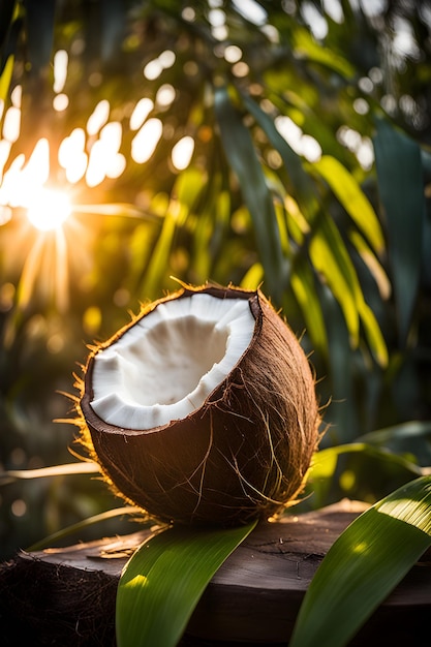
Input: Determine the physical width of the brown coconut husk. Answer in cm.
Output: 11.2 cm
Input: How far does the white coconut flesh extend at its longest, in cm?
Output: 9.4 cm
Input: How far off is the brown coconut husk from whoever took this picture, in cm?
Output: 44.3 cm
